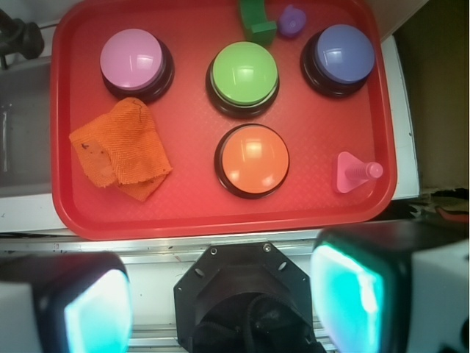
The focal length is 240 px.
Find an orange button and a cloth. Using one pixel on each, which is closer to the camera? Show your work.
Orange button: at (253, 158), depth ≈ 25.9 cm
Cloth: at (122, 151), depth ≈ 23.1 cm
Depths: 23.1 < 25.9
Answer: cloth
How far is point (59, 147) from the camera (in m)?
0.274
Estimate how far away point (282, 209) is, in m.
0.286
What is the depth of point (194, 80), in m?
0.292
